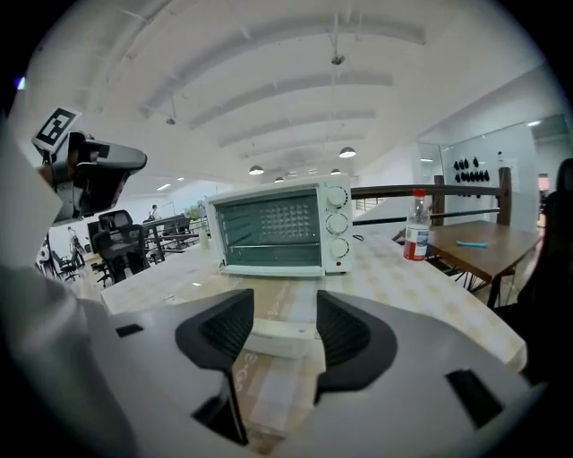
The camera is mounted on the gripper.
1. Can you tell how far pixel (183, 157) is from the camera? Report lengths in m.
The camera is separated from pixel (183, 157) by 3.16 metres.
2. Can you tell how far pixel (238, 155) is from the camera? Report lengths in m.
The camera is separated from pixel (238, 155) by 5.10 metres.
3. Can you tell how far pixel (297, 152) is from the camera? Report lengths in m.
The camera is separated from pixel (297, 152) by 5.35 metres.
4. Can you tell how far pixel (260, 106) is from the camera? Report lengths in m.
The camera is separated from pixel (260, 106) by 2.85 metres.
